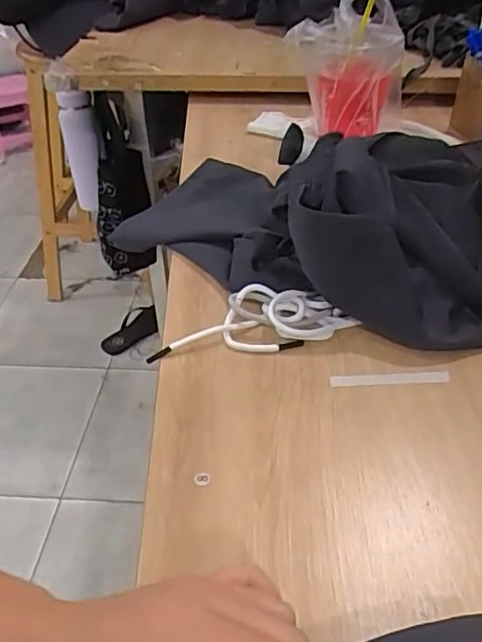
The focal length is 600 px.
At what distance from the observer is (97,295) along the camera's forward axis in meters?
1.89

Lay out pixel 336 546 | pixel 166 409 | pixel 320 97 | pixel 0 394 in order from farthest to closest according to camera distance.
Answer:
pixel 0 394, pixel 320 97, pixel 166 409, pixel 336 546

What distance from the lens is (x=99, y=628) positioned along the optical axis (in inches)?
8.94

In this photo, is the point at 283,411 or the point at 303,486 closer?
the point at 303,486

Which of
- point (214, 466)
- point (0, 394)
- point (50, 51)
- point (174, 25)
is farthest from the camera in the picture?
point (0, 394)

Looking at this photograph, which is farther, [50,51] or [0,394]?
[0,394]

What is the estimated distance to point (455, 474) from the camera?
1.371 ft

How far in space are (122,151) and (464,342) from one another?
988mm

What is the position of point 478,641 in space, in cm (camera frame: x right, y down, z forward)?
(12.5, 16.9, 31.0)

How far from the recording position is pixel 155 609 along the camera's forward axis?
22.7cm

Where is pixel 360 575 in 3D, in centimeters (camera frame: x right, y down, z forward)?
(7.4, 15.8, 36.7)

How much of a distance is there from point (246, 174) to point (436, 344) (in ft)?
1.16

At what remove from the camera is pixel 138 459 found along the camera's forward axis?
1387 mm

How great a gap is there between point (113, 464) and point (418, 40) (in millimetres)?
1078

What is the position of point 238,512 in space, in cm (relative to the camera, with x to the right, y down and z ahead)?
(-0.2, 13.0, 40.1)

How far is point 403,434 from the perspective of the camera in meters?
0.45

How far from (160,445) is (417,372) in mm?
221

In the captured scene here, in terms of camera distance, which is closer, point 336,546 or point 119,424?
point 336,546

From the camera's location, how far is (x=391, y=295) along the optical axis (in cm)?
52.4

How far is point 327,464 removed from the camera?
432mm

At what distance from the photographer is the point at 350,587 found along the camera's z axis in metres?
0.36

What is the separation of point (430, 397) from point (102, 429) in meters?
1.13

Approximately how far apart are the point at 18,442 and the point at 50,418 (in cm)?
9.4
